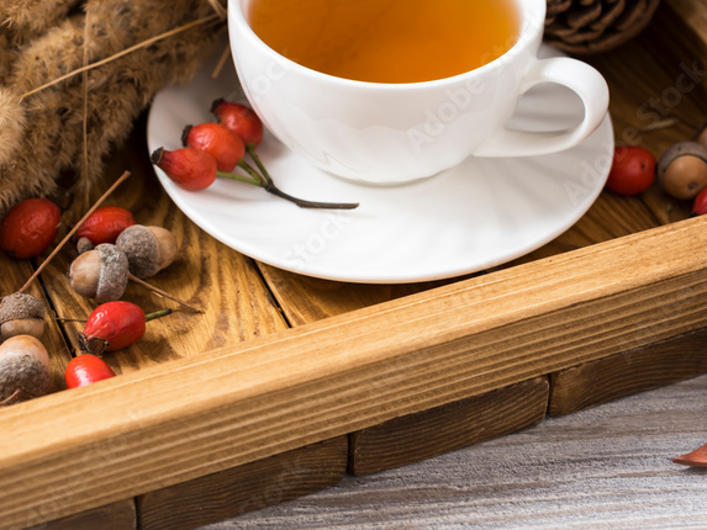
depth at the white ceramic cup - 0.42 metres
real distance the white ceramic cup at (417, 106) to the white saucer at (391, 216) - 0.05 metres
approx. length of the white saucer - 0.13 metres
